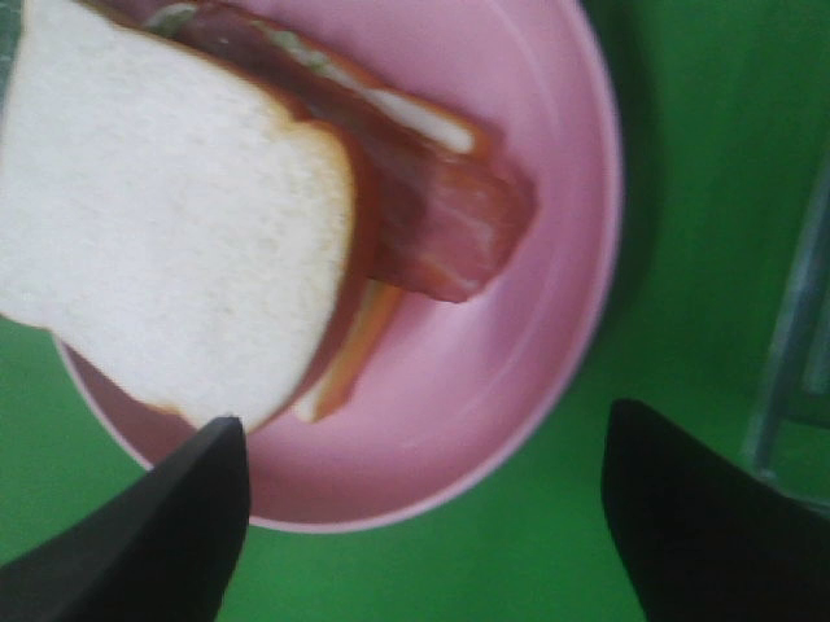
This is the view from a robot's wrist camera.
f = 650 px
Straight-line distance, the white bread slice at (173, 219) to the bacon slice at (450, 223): 7.9 centimetres.
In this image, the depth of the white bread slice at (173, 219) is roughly 18.5 centimetres.
